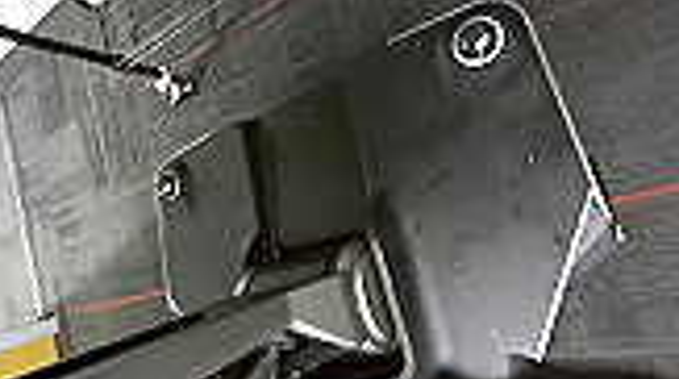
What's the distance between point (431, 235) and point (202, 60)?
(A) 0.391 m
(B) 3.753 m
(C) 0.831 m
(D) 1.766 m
(C)

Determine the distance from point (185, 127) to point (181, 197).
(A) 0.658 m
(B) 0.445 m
(B)

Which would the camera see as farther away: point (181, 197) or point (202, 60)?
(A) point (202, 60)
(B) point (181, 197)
(A)

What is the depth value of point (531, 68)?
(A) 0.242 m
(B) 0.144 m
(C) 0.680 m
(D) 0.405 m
(D)

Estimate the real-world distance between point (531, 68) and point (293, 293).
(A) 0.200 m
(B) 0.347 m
(B)

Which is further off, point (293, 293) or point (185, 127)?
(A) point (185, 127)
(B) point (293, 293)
(A)

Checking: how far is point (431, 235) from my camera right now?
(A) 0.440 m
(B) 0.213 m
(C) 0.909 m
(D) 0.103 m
(A)

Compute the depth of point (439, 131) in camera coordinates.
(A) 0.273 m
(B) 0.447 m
(B)

